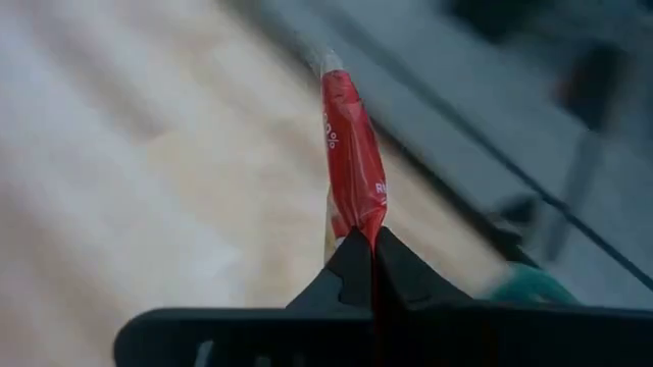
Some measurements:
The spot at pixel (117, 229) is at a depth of 27.8cm.
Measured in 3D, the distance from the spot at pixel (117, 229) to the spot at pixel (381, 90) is 36.3cm.
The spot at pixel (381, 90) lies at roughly 47.3cm from the camera.
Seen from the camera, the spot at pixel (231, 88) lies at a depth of 38.0cm.
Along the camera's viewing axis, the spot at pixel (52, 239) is 26.1cm out.
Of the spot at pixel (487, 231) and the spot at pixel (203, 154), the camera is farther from the spot at pixel (487, 231).
